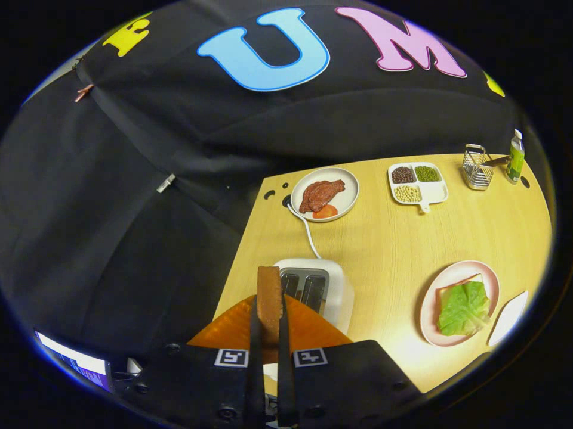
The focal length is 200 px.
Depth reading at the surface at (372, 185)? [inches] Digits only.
20.7
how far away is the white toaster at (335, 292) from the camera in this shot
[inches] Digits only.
9.0
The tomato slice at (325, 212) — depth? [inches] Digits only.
20.7
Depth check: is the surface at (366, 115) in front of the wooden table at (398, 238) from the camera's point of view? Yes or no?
No.
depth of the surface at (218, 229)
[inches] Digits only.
35.4
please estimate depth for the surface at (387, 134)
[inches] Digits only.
20.2
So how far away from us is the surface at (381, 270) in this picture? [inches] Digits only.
14.6
